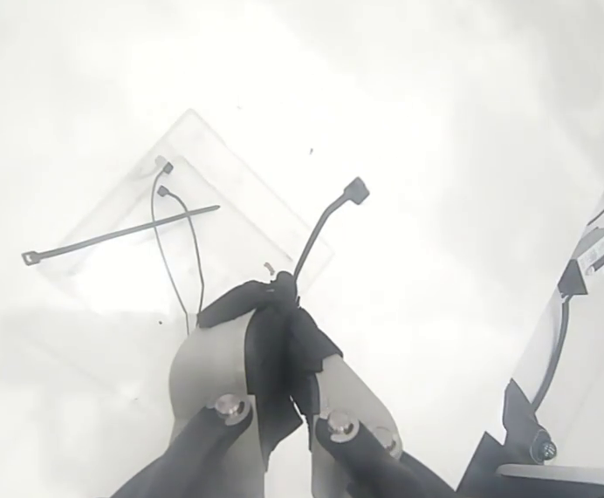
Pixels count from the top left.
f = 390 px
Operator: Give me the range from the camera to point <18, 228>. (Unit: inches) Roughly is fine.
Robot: About 7 inches
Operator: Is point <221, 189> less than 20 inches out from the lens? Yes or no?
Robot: Yes
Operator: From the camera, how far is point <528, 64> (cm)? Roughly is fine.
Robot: About 35 centimeters
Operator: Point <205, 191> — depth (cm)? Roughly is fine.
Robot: About 22 centimeters
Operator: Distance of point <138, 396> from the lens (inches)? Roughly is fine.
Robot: About 7 inches
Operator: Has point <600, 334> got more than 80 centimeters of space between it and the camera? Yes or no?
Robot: Yes
